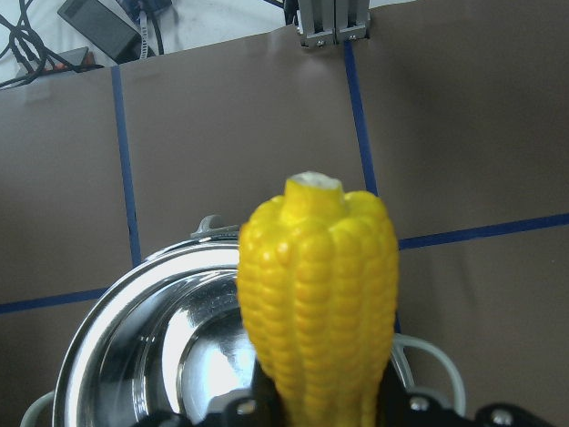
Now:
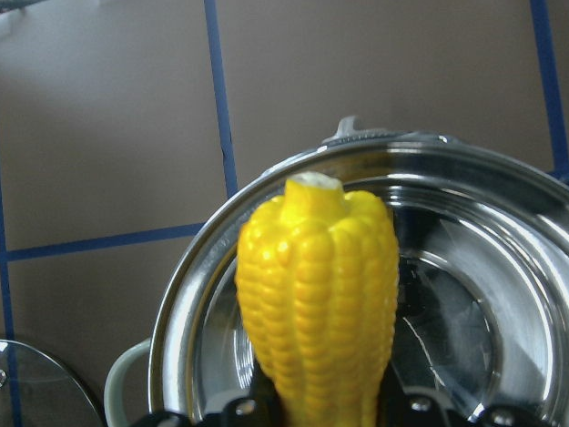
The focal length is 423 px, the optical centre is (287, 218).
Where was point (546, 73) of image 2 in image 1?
[369, 172]
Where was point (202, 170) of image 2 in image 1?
[111, 243]
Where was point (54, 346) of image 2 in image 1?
out of view
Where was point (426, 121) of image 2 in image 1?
hidden
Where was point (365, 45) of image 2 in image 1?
[240, 147]
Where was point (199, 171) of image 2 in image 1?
[109, 244]
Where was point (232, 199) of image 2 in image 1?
[117, 283]
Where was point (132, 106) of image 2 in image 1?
[52, 188]
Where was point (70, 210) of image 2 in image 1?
out of view
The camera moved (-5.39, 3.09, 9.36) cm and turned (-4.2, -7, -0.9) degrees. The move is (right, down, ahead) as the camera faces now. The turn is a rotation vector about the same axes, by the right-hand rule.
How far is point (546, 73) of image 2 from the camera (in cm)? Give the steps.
Same point in image 1: (369, 172)
Lens distortion: small
Corrected for the turn = (369, 172) rotated by (4.2, 7, 0.9) degrees = (426, 140)
Shift in x = 426 - 546 = -120 px
Pixels from centre = 426 - 287 = 139 px
Depth = (focal length * move right - pixels from centre * move ahead) / shift = (423 * (-5.39) - 139 * 9.36) / (-120) = (-2279.97 - 1301.04) / (-120) = -3581.01 / (-120) = 29.8 cm
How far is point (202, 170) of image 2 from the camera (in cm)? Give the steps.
Same point in image 1: (111, 243)
Lens distortion: small
Corrected for the turn = (111, 243) rotated by (4.2, 7, 0.9) degrees = (169, 209)
Shift in y = 209 - 170 = 39 px
Pixels from centre = 209 - 218 = -9 px
Depth = (focal length * move down - pixels from centre * move ahead) / shift = (423 * 3.09 - (-9) * 9.36) / 39 = (1307.07 - (-84.24)) / 39 = 1391.31 / 39 = 35.7 cm
